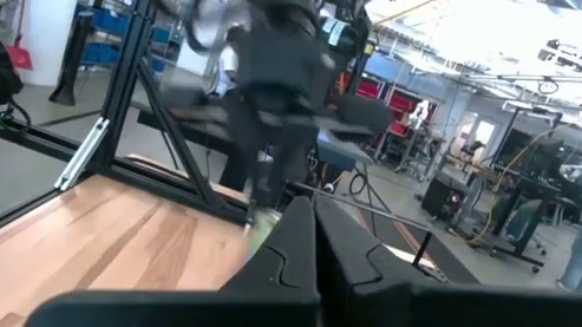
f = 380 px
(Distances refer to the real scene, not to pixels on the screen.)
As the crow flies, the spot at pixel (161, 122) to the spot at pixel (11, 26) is 394.1 centimetres.
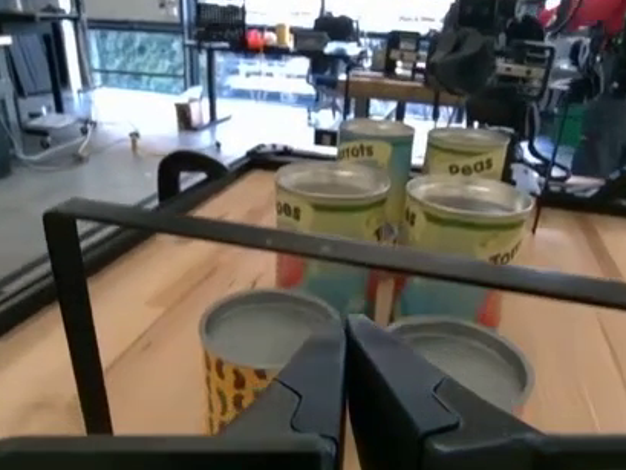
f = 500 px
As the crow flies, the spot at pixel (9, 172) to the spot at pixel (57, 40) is 142.4 centimetres.
